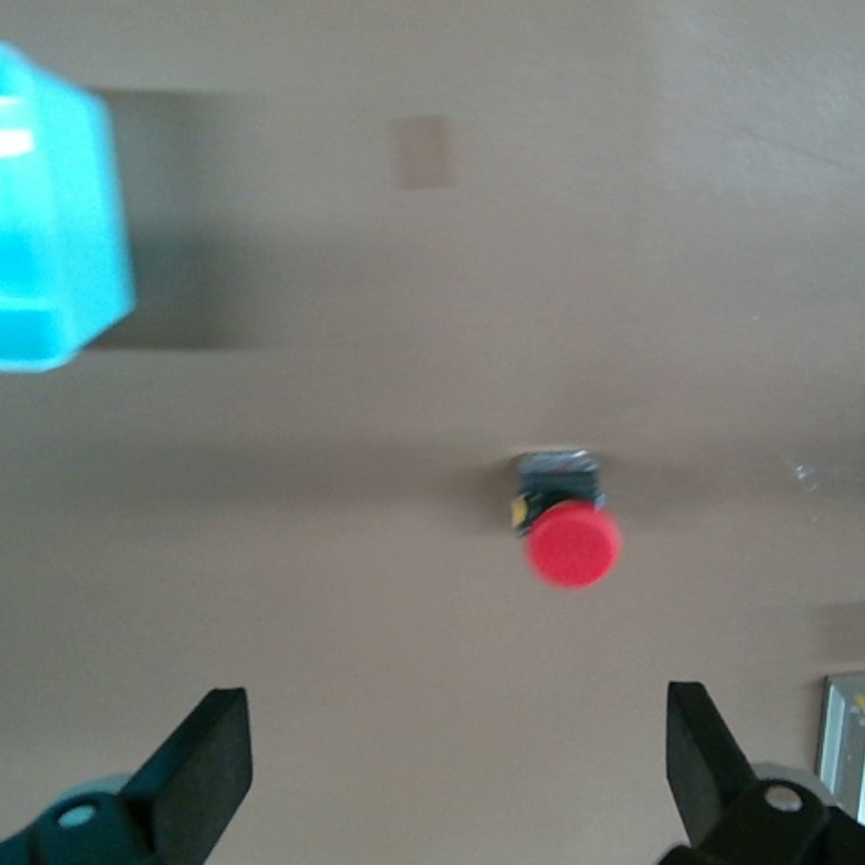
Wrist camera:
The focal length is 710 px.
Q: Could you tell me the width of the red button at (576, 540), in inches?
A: 1.5 in wide.
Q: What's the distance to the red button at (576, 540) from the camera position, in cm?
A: 29.0 cm, roughly.
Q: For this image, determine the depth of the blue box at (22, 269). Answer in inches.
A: The camera is 12.4 in from the blue box at (22, 269).
